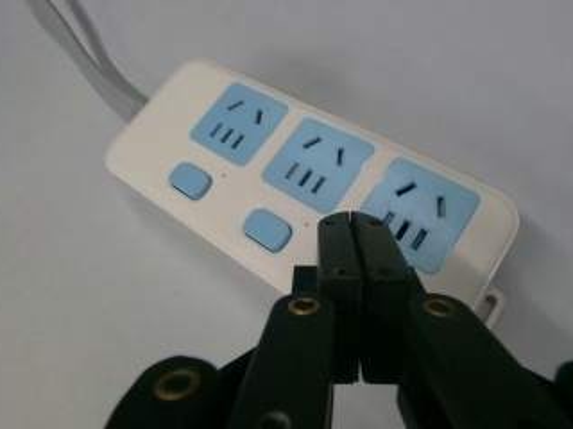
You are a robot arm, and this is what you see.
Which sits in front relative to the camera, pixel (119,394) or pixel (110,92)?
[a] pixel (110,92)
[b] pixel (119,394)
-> [b] pixel (119,394)
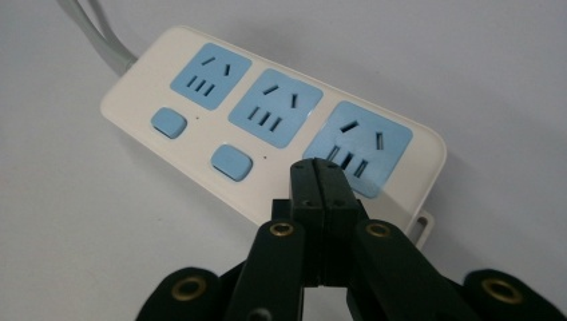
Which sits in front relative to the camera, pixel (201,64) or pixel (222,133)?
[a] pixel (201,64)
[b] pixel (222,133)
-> [b] pixel (222,133)
